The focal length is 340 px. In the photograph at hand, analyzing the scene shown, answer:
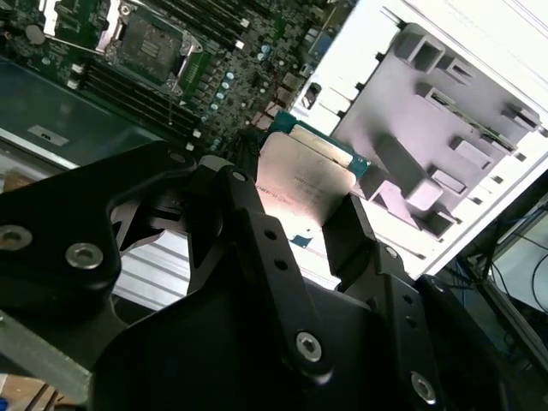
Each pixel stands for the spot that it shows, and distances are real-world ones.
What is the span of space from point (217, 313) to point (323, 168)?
8.7 centimetres

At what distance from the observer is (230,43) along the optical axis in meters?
0.372

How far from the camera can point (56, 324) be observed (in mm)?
62

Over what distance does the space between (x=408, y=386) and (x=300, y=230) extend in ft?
0.310

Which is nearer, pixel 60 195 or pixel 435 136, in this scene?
pixel 60 195

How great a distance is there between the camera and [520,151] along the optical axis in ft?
1.495

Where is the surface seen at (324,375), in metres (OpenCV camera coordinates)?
(0.010, 0.032, 0.062)

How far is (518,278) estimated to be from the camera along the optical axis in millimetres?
1474

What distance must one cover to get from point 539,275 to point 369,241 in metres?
1.774

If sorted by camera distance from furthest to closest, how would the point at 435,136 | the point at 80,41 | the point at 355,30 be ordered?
the point at 435,136, the point at 80,41, the point at 355,30

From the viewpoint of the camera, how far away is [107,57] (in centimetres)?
37.9

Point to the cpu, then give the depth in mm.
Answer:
(304,184), 147 mm

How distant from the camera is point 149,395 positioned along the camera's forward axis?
52 mm

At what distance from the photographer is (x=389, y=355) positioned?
77 mm

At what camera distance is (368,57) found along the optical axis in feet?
1.311

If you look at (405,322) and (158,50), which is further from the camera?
(158,50)

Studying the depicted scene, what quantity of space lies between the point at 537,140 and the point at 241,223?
515mm

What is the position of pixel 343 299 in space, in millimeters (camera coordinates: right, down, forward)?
(19, 26, 92)
